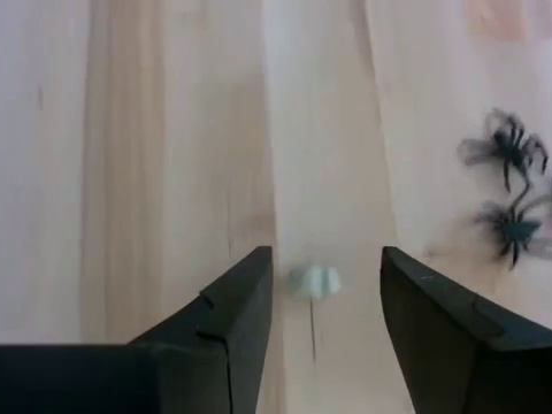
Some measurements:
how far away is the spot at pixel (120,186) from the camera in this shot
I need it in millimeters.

Maybe 152 millimeters.

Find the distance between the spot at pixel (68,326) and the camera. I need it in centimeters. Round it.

The depth is 14 centimeters.

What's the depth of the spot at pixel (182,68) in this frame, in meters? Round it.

0.16 meters from the camera.

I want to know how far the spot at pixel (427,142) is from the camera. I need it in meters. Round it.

I'd estimate 0.15 meters.

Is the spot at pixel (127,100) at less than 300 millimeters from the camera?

Yes.

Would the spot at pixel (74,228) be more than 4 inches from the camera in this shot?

Yes.

